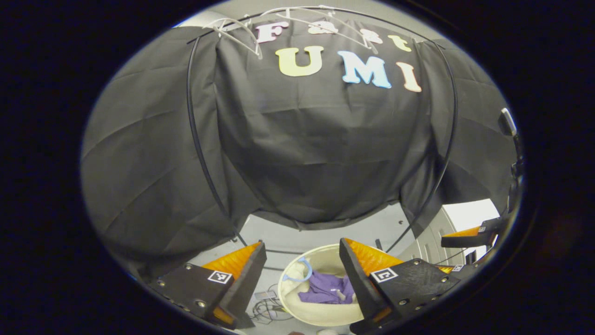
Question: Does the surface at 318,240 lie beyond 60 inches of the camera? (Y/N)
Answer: N.

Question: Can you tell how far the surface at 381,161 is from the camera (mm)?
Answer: 822 millimeters.

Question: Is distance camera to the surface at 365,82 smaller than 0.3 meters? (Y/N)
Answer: N.

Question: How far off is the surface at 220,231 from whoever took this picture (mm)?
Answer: 955 millimeters.

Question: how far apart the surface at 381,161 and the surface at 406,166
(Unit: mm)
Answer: 260 millimeters.

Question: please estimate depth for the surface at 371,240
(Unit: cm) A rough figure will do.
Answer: 84 centimeters.

